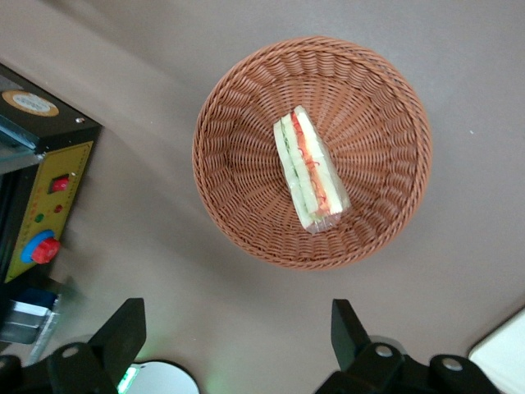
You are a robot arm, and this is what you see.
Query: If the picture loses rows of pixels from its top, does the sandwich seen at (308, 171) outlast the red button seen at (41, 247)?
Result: no
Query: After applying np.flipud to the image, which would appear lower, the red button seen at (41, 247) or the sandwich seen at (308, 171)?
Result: the sandwich
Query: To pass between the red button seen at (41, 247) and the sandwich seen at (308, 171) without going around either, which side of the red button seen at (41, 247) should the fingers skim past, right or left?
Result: right
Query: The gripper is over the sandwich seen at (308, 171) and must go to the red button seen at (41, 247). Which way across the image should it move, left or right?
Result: left
